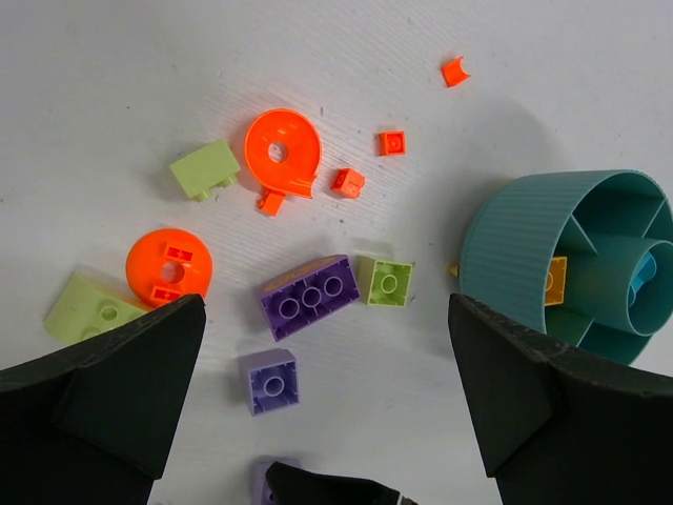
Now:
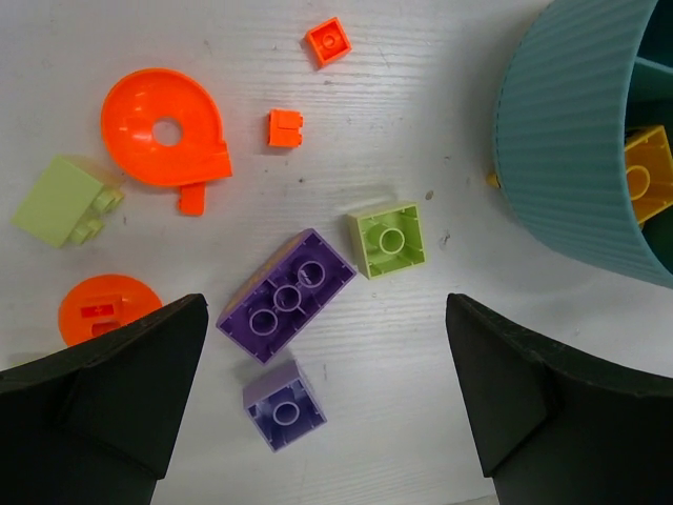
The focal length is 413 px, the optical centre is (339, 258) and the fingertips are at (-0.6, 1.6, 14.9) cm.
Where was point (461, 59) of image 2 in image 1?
[457, 187]
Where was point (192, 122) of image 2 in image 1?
[298, 154]
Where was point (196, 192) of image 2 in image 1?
[276, 198]
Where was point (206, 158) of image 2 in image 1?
[297, 180]
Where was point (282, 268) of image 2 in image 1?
[318, 274]
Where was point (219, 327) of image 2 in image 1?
[259, 300]
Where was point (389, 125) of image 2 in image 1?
[405, 209]
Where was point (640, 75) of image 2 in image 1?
[569, 224]
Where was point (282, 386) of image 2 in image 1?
[281, 362]
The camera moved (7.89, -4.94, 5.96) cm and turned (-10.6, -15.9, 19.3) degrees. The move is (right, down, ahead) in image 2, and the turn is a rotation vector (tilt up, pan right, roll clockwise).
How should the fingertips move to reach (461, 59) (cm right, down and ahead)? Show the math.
Same point in image 1: (457, 187)
Lens distortion: small
Corrected for the turn = (457, 187) rotated by (10.6, 15.9, -19.3) degrees = (554, 27)
Shift in x = 554 - 461 = 93 px
Pixels from centre = 554 - 339 = 215 px
Depth = (focal length * move right - pixels from centre * move ahead) / shift = (413 * 7.89 - 215 * 5.96) / 93 = (3258.57 - 1281.4) / 93 = 1977.17 / 93 = 21.3 cm
Right of the camera = (x - centre x) * depth / focal length = (461 - 339) * 21.3 / 413 = 6.3 cm
Down from the camera = (y - centre y) * depth / focal length = (59 - 258) * 21.3 / 413 = -10.3 cm
From the fingertips = (right, down, depth) - fingertips = (6.3, -10.3, 21.3) - (-0.6, 1.6, 14.9) = (6.9, -11.9, 6.4) cm
Between the fingers? no
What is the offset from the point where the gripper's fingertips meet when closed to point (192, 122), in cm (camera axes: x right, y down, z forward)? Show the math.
Same point in image 1: (298, 154)
Lens distortion: small
Corrected for the turn = (298, 154) rotated by (10.6, 15.9, -19.3) degrees = (365, 70)
Shift in x = 365 - 192 = 173 px
Pixels from centre = 365 - 339 = 26 px
Depth = (focal length * move right - pixels from centre * move ahead) / shift = (413 * 7.89 - 26 * 5.96) / 173 = (3258.57 - 154.96) / 173 = 3103.61 / 173 = 17.9 cm
Right of the camera = (x - centre x) * depth / focal length = (192 - 339) * 17.9 / 413 = -6.4 cm
Down from the camera = (y - centre y) * depth / focal length = (122 - 258) * 17.9 / 413 = -5.9 cm
From the fingertips = (right, down, depth) - fingertips = (-6.4, -5.9, 17.9) - (-0.6, 1.6, 14.9) = (-5.8, -7.5, 3.0) cm
Between the fingers? no
